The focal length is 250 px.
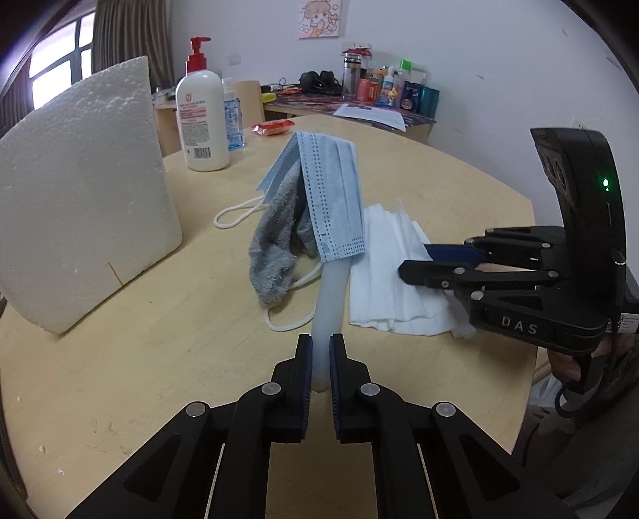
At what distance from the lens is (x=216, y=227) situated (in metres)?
0.208

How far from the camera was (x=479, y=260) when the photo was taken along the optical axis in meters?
0.153

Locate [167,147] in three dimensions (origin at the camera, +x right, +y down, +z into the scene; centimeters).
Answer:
(-146.0, -124.7, 176.0)

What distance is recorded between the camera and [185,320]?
14.3 cm

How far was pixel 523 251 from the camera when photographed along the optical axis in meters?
0.129

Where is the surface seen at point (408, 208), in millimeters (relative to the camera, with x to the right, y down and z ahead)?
(95, -76, 251)

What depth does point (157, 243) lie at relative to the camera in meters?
0.164

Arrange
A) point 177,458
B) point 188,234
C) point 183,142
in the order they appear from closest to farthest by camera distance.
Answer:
1. point 177,458
2. point 188,234
3. point 183,142

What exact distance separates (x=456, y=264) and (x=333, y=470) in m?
0.136

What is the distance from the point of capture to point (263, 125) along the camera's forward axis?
1.304 ft

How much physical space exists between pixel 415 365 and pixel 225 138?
13.01 inches

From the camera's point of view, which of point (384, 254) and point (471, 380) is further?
point (384, 254)

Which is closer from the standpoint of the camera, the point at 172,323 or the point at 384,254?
the point at 172,323

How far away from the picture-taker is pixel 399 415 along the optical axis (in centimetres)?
6.5

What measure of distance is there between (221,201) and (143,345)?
169mm

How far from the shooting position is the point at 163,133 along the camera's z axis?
1657 millimetres

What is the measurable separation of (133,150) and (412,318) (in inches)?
8.49

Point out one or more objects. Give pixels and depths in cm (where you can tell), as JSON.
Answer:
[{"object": "white rod", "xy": [329, 303], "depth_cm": 15.0}, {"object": "blue face mask", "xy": [333, 199], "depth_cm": 15.7}, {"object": "lotion pump bottle", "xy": [202, 119], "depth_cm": 23.1}, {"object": "red packet", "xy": [274, 127], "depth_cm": 39.0}, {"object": "cluttered desk", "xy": [359, 100], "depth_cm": 87.2}, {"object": "grey sock", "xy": [276, 243]}]
